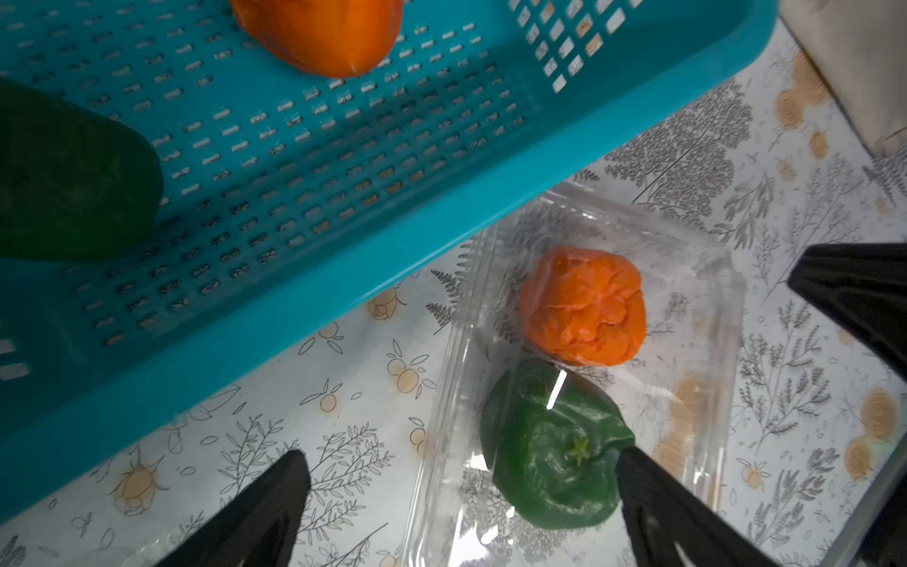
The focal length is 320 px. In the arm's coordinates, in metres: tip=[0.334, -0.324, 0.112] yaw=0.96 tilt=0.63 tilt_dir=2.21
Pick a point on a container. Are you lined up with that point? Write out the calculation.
Container: at (672, 388)
Where the gripper would land if lowered vertically: (423, 397)
Error right in the picture ≈ 0.169 m
Error up in the picture ≈ -0.001 m
Picture right, in the arm's axes = (cos(yaw), sin(yaw)) = (cos(0.96), sin(0.96)) = (0.574, 0.819)
Picture up, in the arm's axes = (-sin(yaw), cos(yaw)) = (-0.819, 0.574)
Move = error right · picture right + error up · picture up = 0.169 · (0.574, 0.819) + (-0.001) · (-0.819, 0.574) = (0.098, 0.138) m
Goal = tip + move = (0.334, -0.324) + (0.098, 0.138) = (0.432, -0.186) m
Length of the move = √(0.098² + 0.138²) = 0.169 m
Lined up (within 0.02 m)? 0.169 ≥ 0.02, so no
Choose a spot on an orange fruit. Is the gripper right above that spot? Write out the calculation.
Orange fruit: at (332, 38)
Where the gripper would land if lowered vertically: (423, 397)
Error right in the picture ≈ -0.047 m
Error up in the picture ≈ 0.150 m
Picture right, in the arm's axes = (cos(yaw), sin(yaw)) = (cos(0.96), sin(0.96)) = (0.574, 0.819)
Picture up, in the arm's axes = (-sin(yaw), cos(yaw)) = (-0.819, 0.574)
Move = error right · picture right + error up · picture up = -0.047 · (0.574, 0.819) + 0.150 · (-0.819, 0.574) = (-0.150, 0.048) m
Goal = tip + move = (0.334, -0.324) + (-0.150, 0.048) = (0.184, -0.276) m
Length of the move = √((-0.150)² + 0.048²) = 0.157 m
Lined up (within 0.02 m)? 0.157 ≥ 0.02, so no
